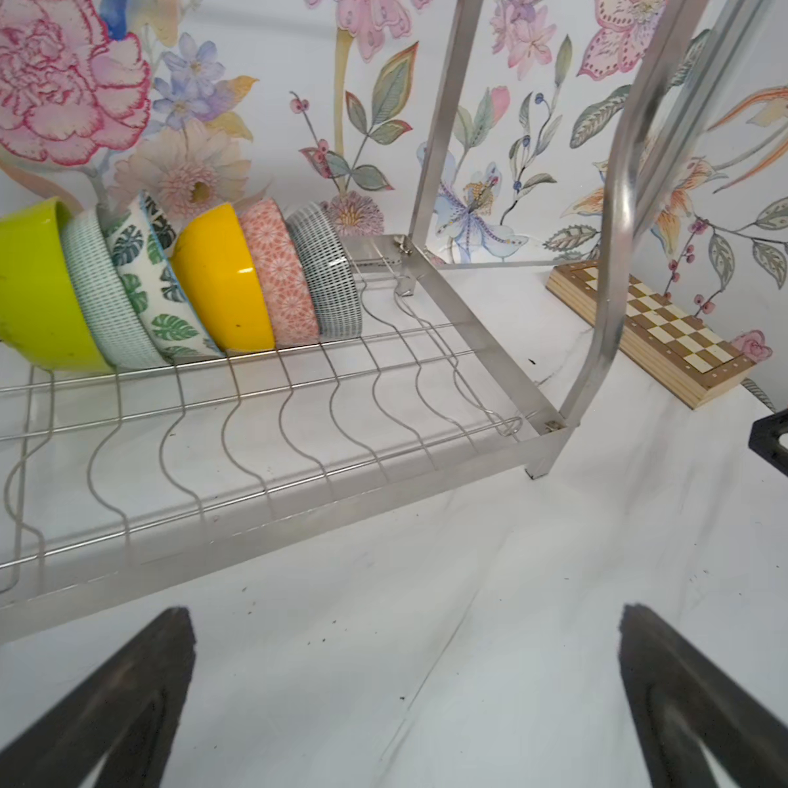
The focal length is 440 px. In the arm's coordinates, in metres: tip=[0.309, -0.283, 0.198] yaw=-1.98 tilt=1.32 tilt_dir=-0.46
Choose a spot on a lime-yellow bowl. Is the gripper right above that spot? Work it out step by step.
Lime-yellow bowl: at (26, 293)
Going straight down, the gripper lands: below the image
Error right in the image ≈ -0.209 m
Error up in the image ≈ 0.193 m
Image right, in the arm's axes = (cos(yaw), sin(yaw)) = (cos(-1.98), sin(-1.98)) = (-0.398, -0.917)
Image up, in the arm's axes = (-sin(yaw), cos(yaw)) = (0.917, -0.398)
Move = error right × image right + error up × image up = -0.209 × (-0.398, -0.917) + 0.193 × (0.917, -0.398) = (0.260, 0.115) m
Goal = tip + move = (0.309, -0.283) + (0.260, 0.115) = (0.569, -0.168) m
Length of the move = √(0.260² + 0.115²) = 0.284 m
Lined up (within 0.02 m)? 0.284 ≥ 0.02, so no
